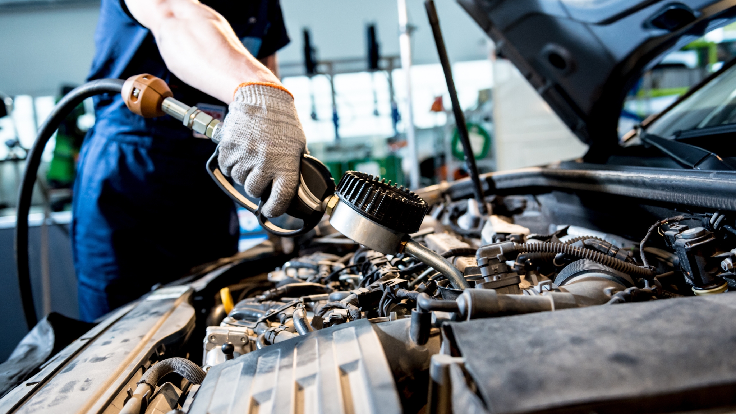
From the viewpoint of this photo, the metal nozzle tube at pixel x=191, y=116 is fifty-one centimetres away.
The gray knitted glove at pixel x=263, y=144 lies at a distance from the spot at x=597, y=29 of about fifty-three centimetres.
The metal nozzle tube at pixel x=191, y=116 and the spot at x=375, y=191 sit about twenty-two centimetres from each other.
The vector from the spot at x=365, y=193 to the spot at x=266, y=90 has a length of sixteen centimetres.
The gray knitted glove sits forty-eight centimetres from the camera.
The distance from the camera to the spot at x=375, y=191 is forty-four centimetres.
Seen from the camera, the spot at x=597, y=29 lies at a depth of seventy-two centimetres.
